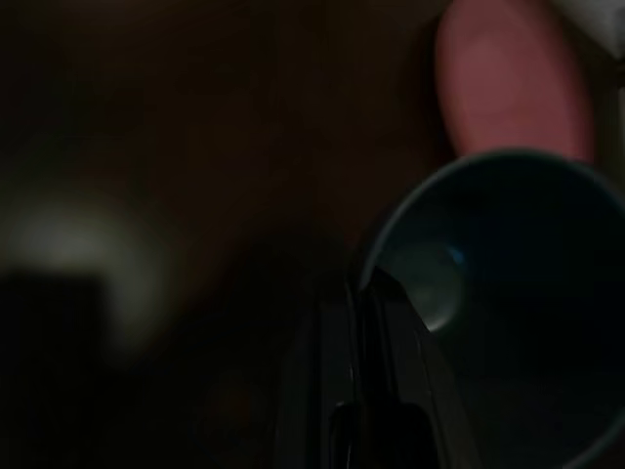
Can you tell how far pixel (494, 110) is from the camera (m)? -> 0.298m
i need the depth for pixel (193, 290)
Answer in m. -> 0.163m
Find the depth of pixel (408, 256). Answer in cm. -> 15.4cm
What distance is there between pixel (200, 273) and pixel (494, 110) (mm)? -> 251mm
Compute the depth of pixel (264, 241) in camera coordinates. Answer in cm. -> 18.5cm
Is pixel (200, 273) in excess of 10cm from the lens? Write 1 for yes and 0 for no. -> 1
